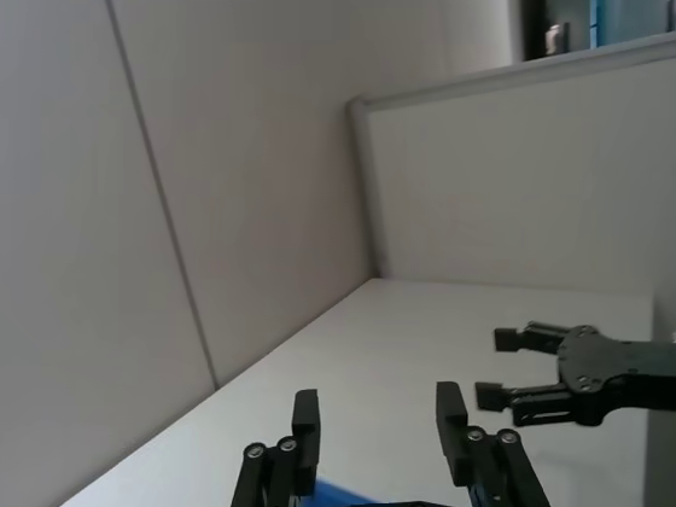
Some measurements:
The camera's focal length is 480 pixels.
Query: delta depth the point at (x=203, y=91) vs the point at (x=108, y=359)?
Result: 9.8 centimetres.
Query: How far off is the point at (x=93, y=242) from the point at (x=277, y=290)?
Result: 29.5 centimetres.
Query: Find the distance between the point at (x=277, y=290) and the camera.
Result: 74.1 centimetres.
